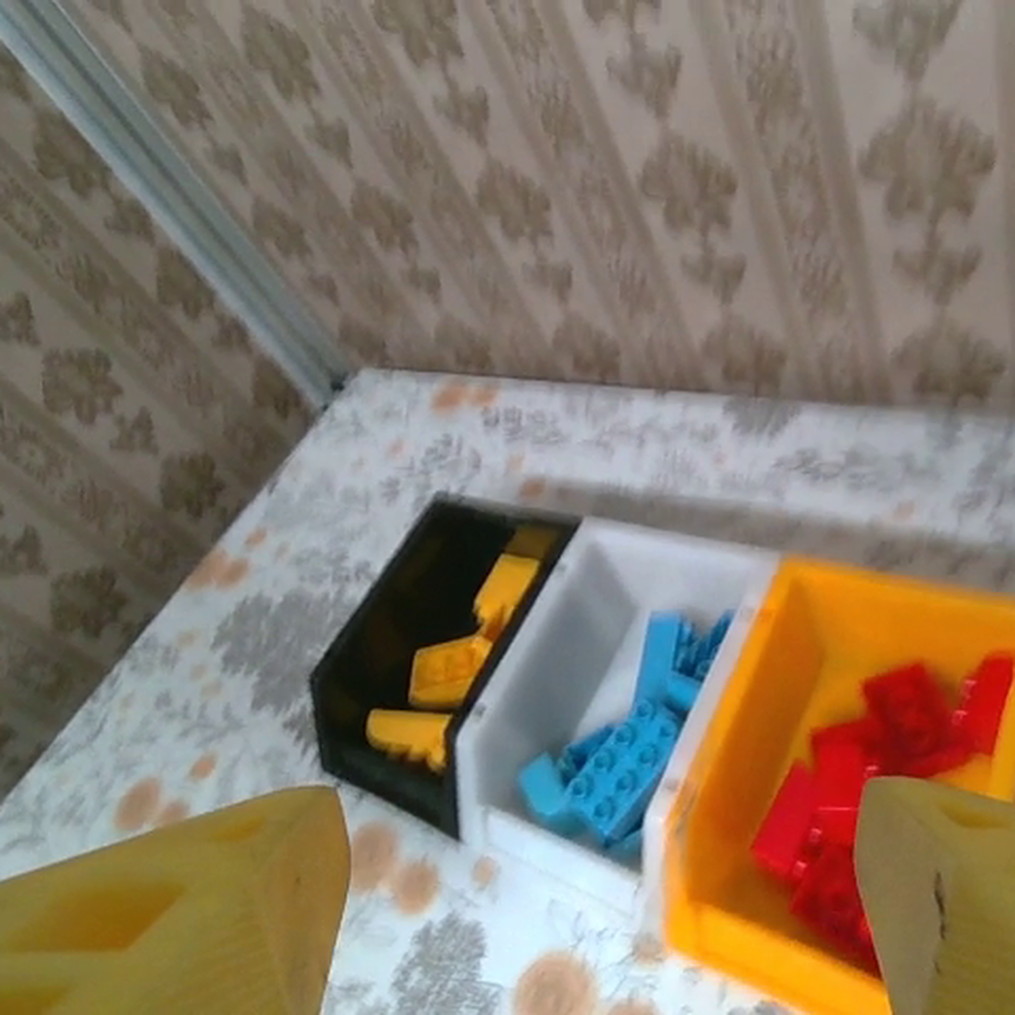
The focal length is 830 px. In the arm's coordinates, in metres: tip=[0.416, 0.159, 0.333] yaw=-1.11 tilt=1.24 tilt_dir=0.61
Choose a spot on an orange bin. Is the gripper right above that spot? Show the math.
Orange bin: at (836, 624)
Where the gripper would land: below the picture
Offset right in the picture ≈ 0.018 m
Offset up in the picture ≈ 0.198 m
Picture right, in the arm's axes = (cos(yaw), sin(yaw)) = (cos(-1.11), sin(-1.11)) = (0.445, -0.896)
Picture up, in the arm's axes = (-sin(yaw), cos(yaw)) = (0.896, 0.445)
Move = offset right × picture right + offset up × picture up = 0.018 × (0.445, -0.896) + 0.198 × (0.896, 0.445) = (0.185, 0.072) m
Goal = tip + move = (0.416, 0.159) + (0.185, 0.072) = (0.601, 0.231) m
Length of the move = √(0.185² + 0.072²) = 0.199 m
Lined up (within 0.02 m)? 0.199 ≥ 0.02, so no
